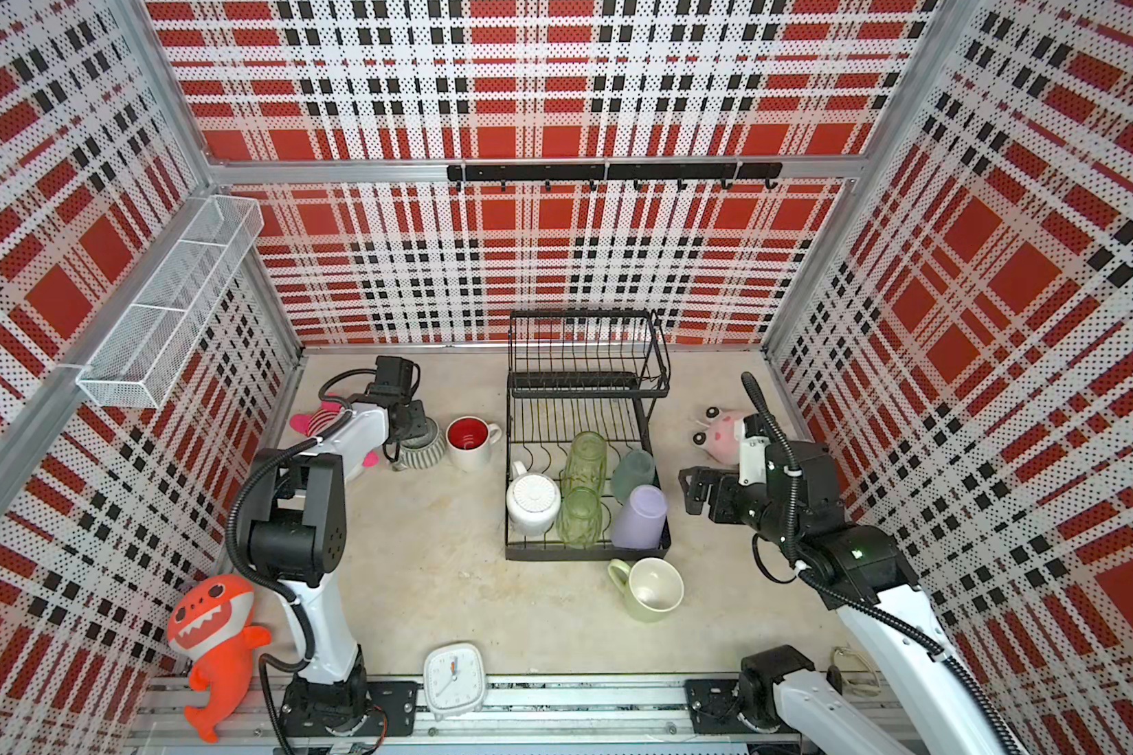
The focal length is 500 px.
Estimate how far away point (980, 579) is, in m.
0.725
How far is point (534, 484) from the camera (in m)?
0.874
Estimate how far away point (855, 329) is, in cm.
98.1
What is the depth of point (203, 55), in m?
0.786
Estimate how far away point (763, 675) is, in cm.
65.0
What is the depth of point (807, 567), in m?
0.497
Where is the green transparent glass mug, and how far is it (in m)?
(578, 518), 0.848 m
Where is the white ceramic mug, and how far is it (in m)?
(534, 500), 0.853 m
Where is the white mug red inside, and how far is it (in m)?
(469, 440), 1.034 m
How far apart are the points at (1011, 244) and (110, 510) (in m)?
1.284
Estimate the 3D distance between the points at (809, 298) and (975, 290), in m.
0.392
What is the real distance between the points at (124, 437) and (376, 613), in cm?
47.1
